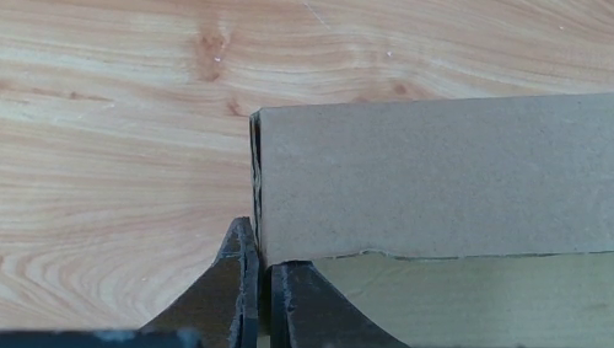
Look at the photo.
1. Say which is more distant from the camera: the spot at pixel column 92, row 81 or the spot at pixel column 588, row 135.
spot at pixel column 92, row 81
2. Let me know the depth of the spot at pixel column 497, row 336. Report lengths in centimetres. Roughly is fine. Digits only.
22
3. I need to know if the spot at pixel column 488, row 180 is closer than 5 centimeters to the camera.
no
4. Which is the more distant of the spot at pixel column 505, row 332 and the spot at pixel column 278, row 39?
spot at pixel column 278, row 39
5. how far away is the spot at pixel column 92, row 81 from the spot at pixel column 488, row 180
Report lengths in centimetres. Roughly is fine. Digits only.
19
6. Estimate how far from the lens the spot at pixel column 155, row 167 is. Report lengths in centimetres. Roughly is fine. Digits only.
24
